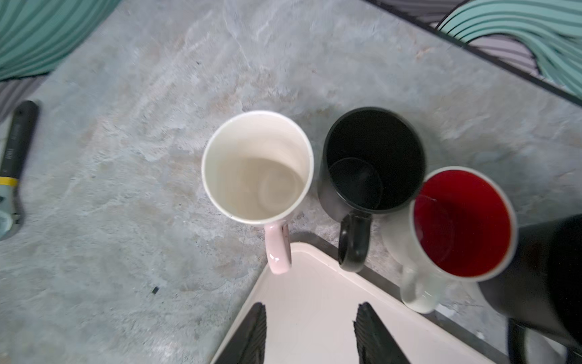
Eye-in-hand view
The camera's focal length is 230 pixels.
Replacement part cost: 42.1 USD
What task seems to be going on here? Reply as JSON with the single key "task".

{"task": "handling or arranging mugs beside a white tray"}

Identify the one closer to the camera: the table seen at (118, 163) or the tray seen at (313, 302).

tray

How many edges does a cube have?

A cube has 12 edges.

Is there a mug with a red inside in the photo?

Yes, one of the mugs is red on the inside.

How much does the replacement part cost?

The replacement part costs 42.1 USD.

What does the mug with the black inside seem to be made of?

Glazed ceramic

